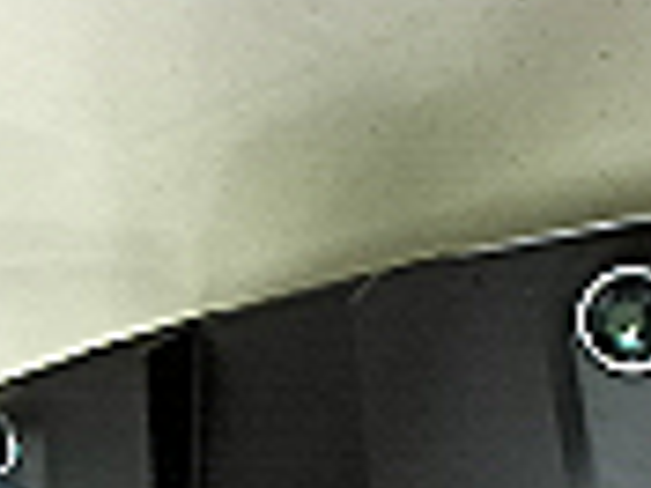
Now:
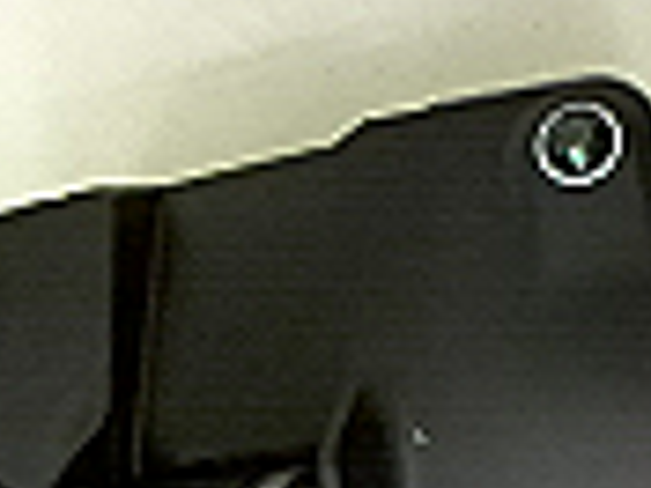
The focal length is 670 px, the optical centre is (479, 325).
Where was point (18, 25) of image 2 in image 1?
[85, 104]
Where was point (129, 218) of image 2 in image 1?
[161, 372]
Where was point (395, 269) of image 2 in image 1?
[423, 465]
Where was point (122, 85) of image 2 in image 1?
[181, 159]
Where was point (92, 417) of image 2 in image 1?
out of view
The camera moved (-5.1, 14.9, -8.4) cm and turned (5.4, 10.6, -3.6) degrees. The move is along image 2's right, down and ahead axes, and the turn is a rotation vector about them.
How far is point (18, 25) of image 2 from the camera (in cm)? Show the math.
Match in image 1: (85, 104)
Lens distortion: small
Corrected for the turn = (85, 104) rotated by (-5.4, -10.6, 3.6) degrees = (-73, 116)
Parallax in x = -73 - 18 = -91 px
Pixels from centre = -73 - 479 = -552 px
Depth = (focal length · move right - pixels from centre · move ahead) / parallax = (670 · (-5.1) - (-552) · (-8.4)) / (-91) = (-3417 - 4636.8) / (-91) = -8053.8 / (-91) = 88.5 cm
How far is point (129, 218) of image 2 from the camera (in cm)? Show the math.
Match in image 1: (161, 372)
Lens distortion: small
Corrected for the turn = (161, 372) rotated by (-5.4, -10.6, 3.6) degrees = (-17, 419)
Parallax in y = 419 - 218 = 201 px
Pixels from centre = 419 - 325 = 94 px
Depth = (focal length · move down - pixels from centre · move ahead) / parallax = (670 · 14.9 - 94 · (-8.4)) / 201 = (9983 - (-789.6)) / 201 = 10772.6 / 201 = 53.6 cm
